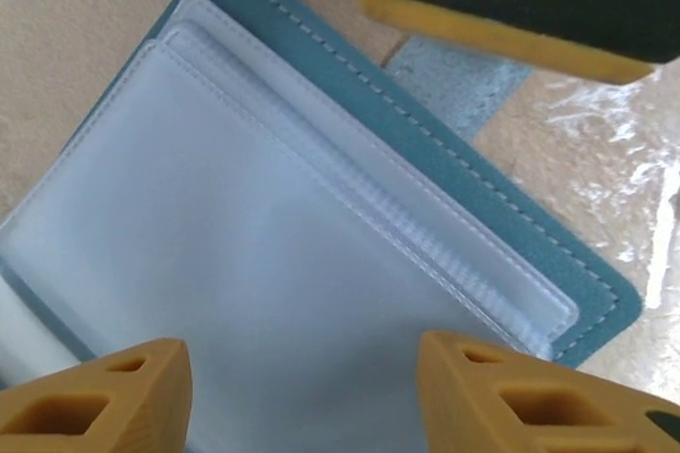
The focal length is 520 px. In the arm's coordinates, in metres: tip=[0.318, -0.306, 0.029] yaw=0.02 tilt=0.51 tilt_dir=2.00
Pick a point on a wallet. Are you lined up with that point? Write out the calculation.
Wallet: pixel (255, 202)
Spot straight below the gripper: (305, 348)
Error right in the picture ≈ -0.009 m
Error up in the picture ≈ 0.028 m
Picture right, in the arm's axes = (cos(yaw), sin(yaw)) = (cos(0.02), sin(0.02)) = (1.000, 0.020)
Picture up, in the arm's axes = (-sin(yaw), cos(yaw)) = (-0.020, 1.000)
Move = error right × picture right + error up × picture up = -0.009 × (1.000, 0.020) + 0.028 × (-0.020, 1.000) = (-0.010, 0.028) m
New position = tip + move = (0.318, -0.306) + (-0.010, 0.028) = (0.308, -0.278) m
Length of the move = √((-0.010)² + 0.028²) = 0.030 m
Lined up (within 0.02 m)? 0.030 ≥ 0.02, so no
